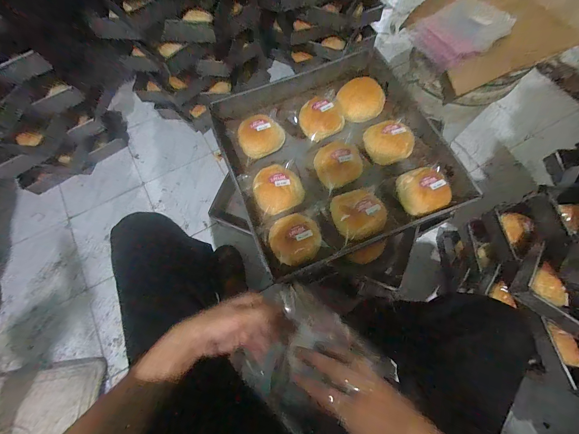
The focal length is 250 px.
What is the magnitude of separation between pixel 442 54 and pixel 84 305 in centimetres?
125.6

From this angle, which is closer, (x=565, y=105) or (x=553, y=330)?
(x=553, y=330)

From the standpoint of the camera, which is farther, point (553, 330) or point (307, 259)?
point (553, 330)

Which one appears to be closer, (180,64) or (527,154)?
(180,64)

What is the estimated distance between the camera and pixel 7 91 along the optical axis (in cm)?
65.8

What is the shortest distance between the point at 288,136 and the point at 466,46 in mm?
509

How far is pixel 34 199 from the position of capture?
0.878 meters

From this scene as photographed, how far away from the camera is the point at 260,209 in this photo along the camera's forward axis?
489 millimetres

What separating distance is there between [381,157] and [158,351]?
49.1 cm

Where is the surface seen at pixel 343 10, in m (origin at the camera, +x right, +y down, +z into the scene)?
(0.191, -0.737, 0.907)

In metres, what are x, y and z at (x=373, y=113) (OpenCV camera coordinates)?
(0.183, -0.224, 0.550)

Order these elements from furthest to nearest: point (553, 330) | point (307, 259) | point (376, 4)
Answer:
1. point (376, 4)
2. point (553, 330)
3. point (307, 259)

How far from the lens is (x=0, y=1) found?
21.59 inches

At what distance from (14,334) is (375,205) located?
1125 millimetres

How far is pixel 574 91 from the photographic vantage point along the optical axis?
1.010 meters

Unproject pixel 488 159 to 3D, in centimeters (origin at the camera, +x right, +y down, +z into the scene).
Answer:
(74.6, -21.6, 95.1)

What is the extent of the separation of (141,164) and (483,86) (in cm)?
113.7

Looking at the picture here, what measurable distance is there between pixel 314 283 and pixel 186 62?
80.6 cm

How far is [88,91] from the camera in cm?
86.0

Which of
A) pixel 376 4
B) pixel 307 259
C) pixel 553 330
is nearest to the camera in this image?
pixel 307 259

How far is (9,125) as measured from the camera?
2.359 feet

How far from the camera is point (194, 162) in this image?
1.007 metres

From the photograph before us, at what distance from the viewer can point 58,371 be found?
69.9 centimetres
